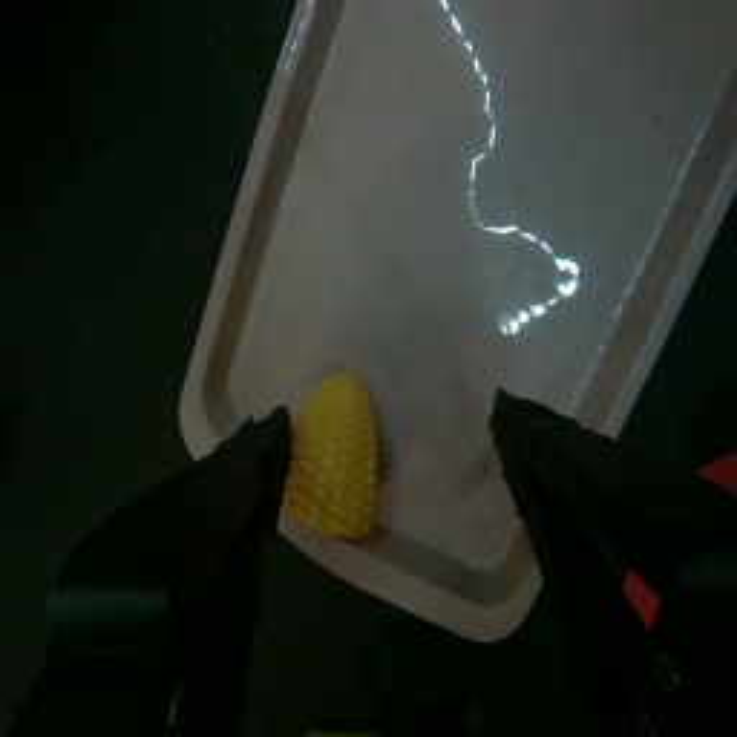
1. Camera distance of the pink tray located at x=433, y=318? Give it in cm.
17.0 cm
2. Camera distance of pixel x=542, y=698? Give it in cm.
20.0 cm
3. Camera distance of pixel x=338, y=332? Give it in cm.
17.3 cm
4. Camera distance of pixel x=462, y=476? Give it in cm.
18.0 cm
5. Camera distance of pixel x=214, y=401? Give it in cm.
17.7 cm
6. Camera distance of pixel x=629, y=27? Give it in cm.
15.4 cm
